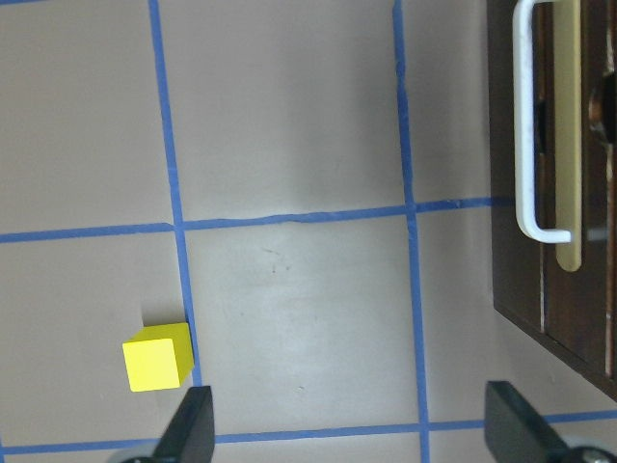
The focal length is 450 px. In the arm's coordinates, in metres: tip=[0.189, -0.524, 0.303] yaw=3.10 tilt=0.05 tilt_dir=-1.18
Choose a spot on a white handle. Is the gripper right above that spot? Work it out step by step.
White handle: at (522, 24)
Going straight down, the gripper lands at: (331, 267)
Error right in the picture ≈ 0.124 m
Error up in the picture ≈ 0.180 m
Picture right, in the arm's axes = (cos(yaw), sin(yaw)) = (cos(3.10), sin(3.10)) = (-0.999, 0.042)
Picture up, in the arm's axes = (-sin(yaw), cos(yaw)) = (-0.042, -0.999)
Move = error right × picture right + error up × picture up = 0.124 × (-0.999, 0.042) + 0.180 × (-0.042, -0.999) = (-0.131, -0.175) m
New position = tip + move = (0.189, -0.524) + (-0.131, -0.175) = (0.058, -0.699) m
Length of the move = √((-0.131)² + (-0.175)²) = 0.219 m
Lined up (within 0.02 m)? 0.219 ≥ 0.02, so no
